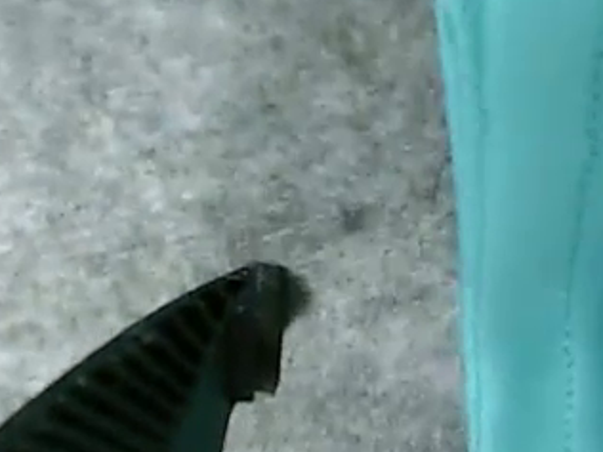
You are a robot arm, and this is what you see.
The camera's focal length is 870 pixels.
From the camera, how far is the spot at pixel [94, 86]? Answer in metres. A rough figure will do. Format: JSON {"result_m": 0.11}
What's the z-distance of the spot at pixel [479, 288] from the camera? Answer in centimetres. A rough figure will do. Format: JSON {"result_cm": 11}
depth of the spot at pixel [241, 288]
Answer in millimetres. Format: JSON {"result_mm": 115}
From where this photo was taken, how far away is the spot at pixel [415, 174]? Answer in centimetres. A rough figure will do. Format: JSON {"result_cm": 11}
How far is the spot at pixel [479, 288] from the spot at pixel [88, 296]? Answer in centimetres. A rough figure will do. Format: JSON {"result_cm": 5}
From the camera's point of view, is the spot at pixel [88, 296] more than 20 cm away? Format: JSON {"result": false}
